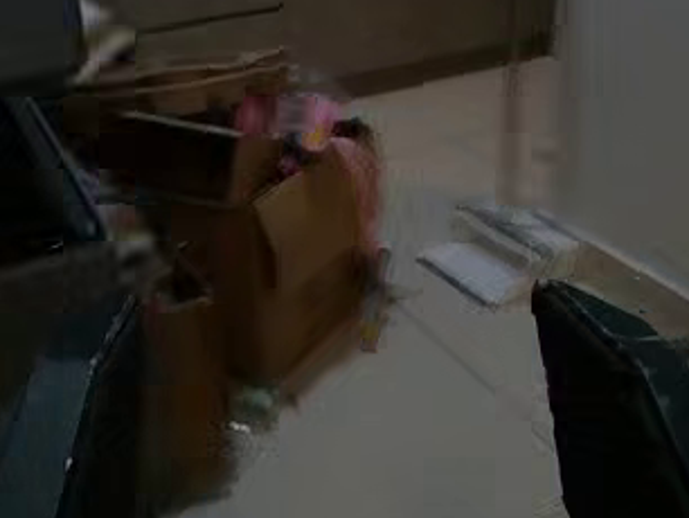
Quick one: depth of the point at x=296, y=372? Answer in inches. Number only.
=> 52.3
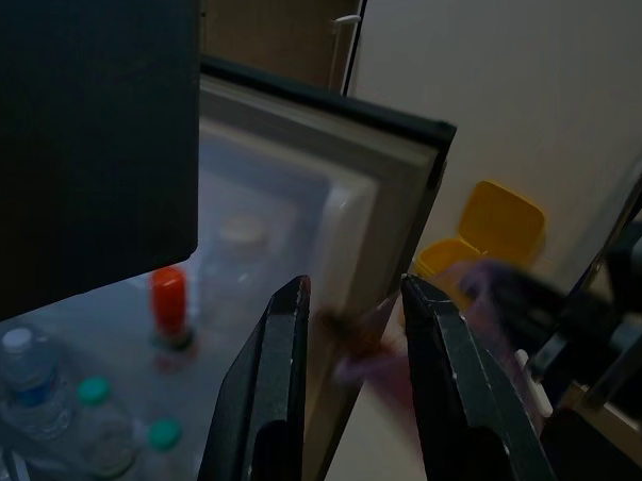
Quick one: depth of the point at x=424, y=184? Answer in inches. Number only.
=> 10.4
